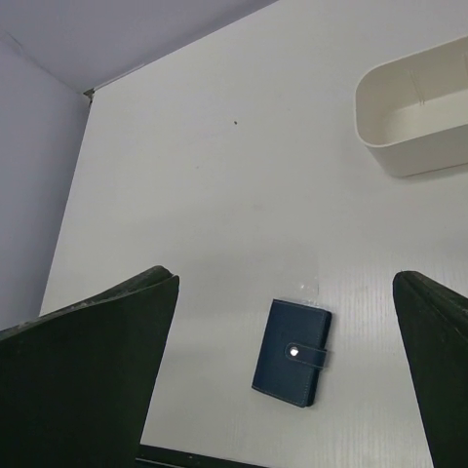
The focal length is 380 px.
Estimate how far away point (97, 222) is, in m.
0.69
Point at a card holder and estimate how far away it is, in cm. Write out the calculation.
Pixel: (291, 360)
Endpoints: (281, 400), (304, 305)
Apparent span = sqrt((304 - 281)^2 + (400 - 305)^2) = 98 px
True span: about 10.2 cm
Depth = focal length * true span / apparent span = 380 * 10.2 / 98 = 39.6 cm
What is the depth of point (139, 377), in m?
0.12
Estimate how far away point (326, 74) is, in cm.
53.8
